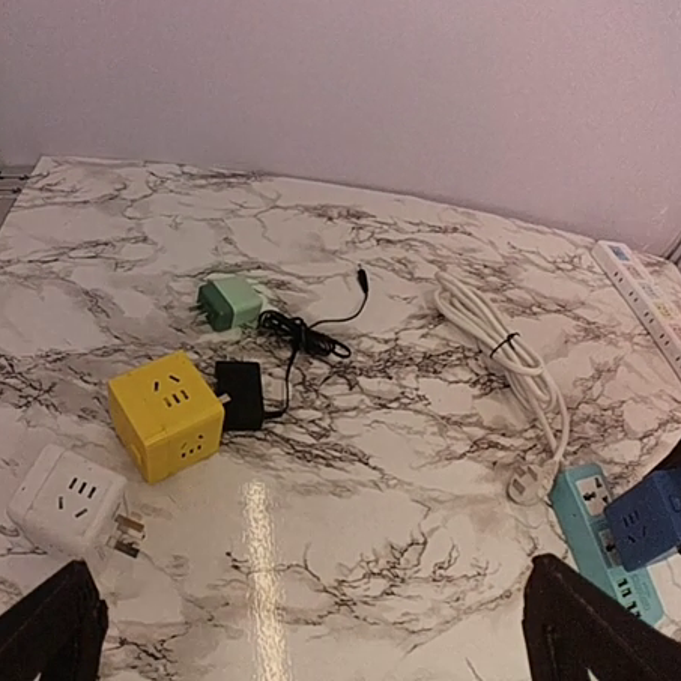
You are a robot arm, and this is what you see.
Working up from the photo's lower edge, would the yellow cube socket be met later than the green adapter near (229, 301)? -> no
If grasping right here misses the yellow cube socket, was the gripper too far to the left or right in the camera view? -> right
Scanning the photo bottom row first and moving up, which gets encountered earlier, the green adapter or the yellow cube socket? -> the yellow cube socket
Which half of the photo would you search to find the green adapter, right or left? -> left
